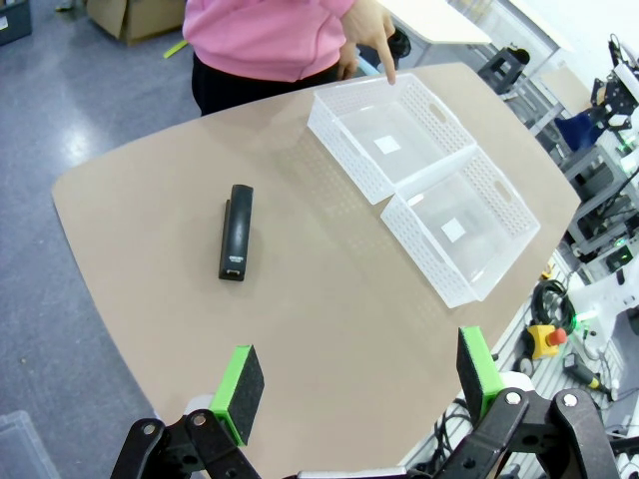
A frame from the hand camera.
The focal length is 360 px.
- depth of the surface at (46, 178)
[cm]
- The depth is 127.6 cm.
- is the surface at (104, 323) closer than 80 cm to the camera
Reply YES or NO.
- YES
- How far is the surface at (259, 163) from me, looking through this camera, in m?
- The depth is 0.554 m.
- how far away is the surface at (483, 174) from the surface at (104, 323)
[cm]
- Looks like 71.5 cm.
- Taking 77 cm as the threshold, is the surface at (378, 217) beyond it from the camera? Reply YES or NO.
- NO
